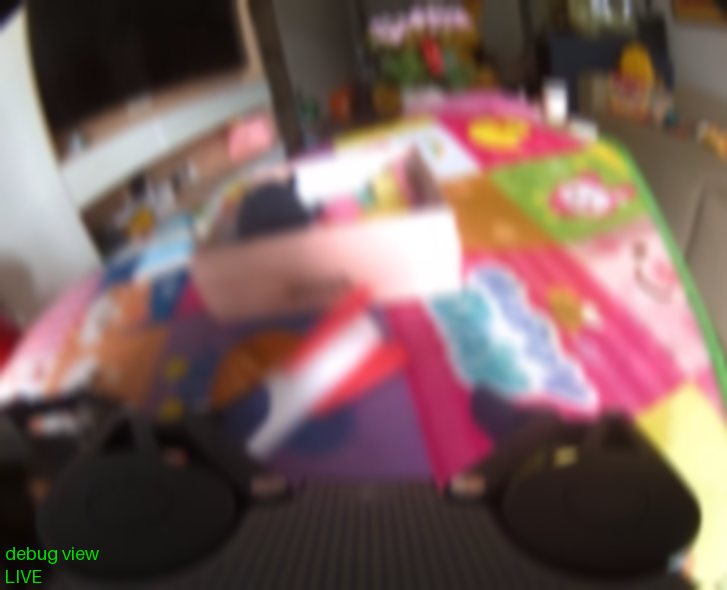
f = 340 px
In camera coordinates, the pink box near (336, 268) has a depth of 23.2 cm.
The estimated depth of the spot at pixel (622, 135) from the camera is 109.6 cm.
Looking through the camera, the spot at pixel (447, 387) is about 18.7 cm away.
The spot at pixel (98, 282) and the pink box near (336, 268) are 42.5 cm apart.
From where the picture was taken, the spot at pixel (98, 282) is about 39.7 cm away.
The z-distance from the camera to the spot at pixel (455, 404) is 17.7 cm.
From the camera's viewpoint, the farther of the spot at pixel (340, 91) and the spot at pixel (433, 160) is the spot at pixel (340, 91).
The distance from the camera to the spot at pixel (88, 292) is 38.3 cm.
